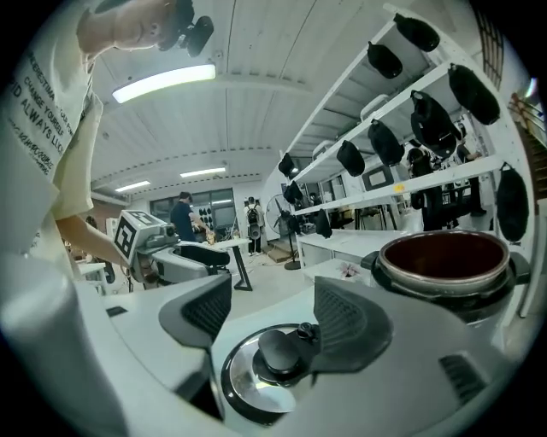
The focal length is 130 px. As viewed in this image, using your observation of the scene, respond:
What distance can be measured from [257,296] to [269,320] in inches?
58.78

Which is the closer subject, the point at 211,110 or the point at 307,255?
the point at 211,110

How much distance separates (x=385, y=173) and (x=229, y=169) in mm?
4306

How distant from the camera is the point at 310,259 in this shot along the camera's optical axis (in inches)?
102.48

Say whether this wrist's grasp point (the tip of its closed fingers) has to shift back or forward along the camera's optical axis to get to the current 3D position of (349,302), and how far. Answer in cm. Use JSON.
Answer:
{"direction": "back", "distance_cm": 5.3}

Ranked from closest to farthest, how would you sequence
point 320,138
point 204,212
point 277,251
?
1. point 320,138
2. point 277,251
3. point 204,212

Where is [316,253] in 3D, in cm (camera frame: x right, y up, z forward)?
(88.8, -75.0, 240.5)

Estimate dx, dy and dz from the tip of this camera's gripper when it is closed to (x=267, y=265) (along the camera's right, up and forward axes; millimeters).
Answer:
(-72, -1104, 2762)

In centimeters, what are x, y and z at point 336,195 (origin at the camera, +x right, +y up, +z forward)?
(321.2, 98.9, 596.8)

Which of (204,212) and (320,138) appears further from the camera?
(204,212)

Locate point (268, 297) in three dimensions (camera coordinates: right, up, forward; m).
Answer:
(-0.034, -1.103, 1.555)

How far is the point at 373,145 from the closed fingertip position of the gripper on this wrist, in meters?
0.804

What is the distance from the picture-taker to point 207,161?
3142 mm

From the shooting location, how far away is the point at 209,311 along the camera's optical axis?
6.4 centimetres

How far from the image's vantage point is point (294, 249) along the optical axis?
10.663 ft

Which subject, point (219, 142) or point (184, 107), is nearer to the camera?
point (184, 107)

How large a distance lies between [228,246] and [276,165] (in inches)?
142.47

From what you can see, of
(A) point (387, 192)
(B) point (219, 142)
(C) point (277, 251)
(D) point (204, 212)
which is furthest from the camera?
(D) point (204, 212)

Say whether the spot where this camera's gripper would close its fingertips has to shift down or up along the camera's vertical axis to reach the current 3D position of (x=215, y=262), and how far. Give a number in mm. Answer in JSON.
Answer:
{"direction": "down", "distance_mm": 38}

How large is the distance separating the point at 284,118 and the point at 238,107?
0.922 metres

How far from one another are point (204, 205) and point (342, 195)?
6313 mm

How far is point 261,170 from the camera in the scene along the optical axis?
4704mm

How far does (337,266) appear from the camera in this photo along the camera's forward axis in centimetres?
160.6

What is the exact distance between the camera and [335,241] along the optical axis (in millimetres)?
1171

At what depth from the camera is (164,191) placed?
4.230 metres

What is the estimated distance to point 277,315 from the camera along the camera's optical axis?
369 mm

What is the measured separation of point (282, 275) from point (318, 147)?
206.3 cm
